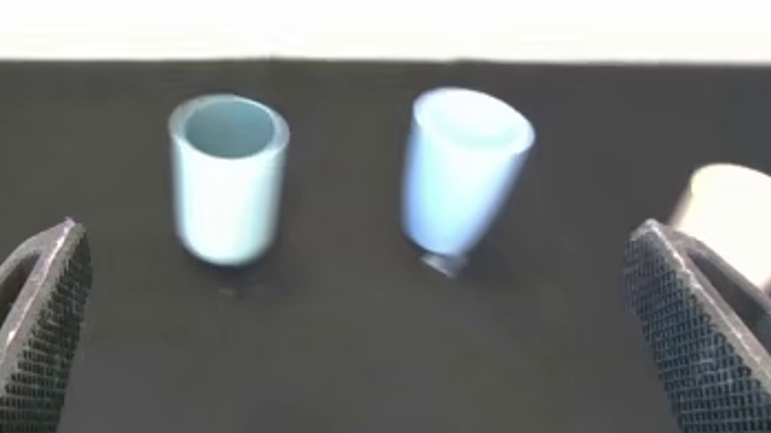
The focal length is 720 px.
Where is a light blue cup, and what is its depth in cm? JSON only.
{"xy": [473, 155], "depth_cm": 46.3}
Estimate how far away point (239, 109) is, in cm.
48.7
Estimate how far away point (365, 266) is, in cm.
53.2
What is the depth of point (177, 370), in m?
0.45
